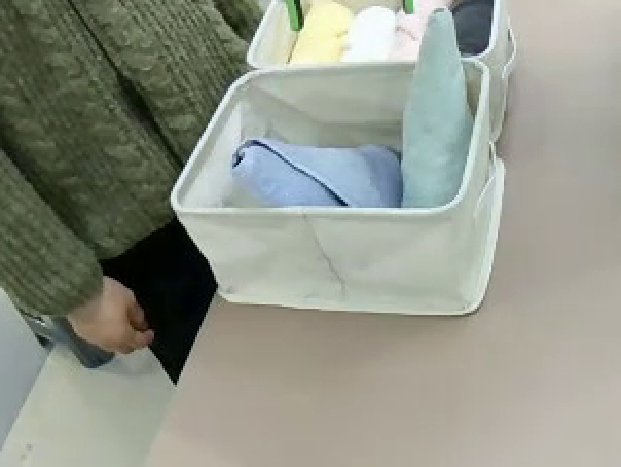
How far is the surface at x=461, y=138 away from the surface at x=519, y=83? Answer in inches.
10.2 inches
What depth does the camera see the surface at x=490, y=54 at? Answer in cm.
75.2 centimetres
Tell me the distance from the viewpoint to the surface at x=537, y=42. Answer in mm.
948 millimetres
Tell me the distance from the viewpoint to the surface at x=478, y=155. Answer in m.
0.646 metres
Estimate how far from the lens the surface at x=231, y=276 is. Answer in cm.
74.2 centimetres
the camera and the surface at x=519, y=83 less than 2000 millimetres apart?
Yes
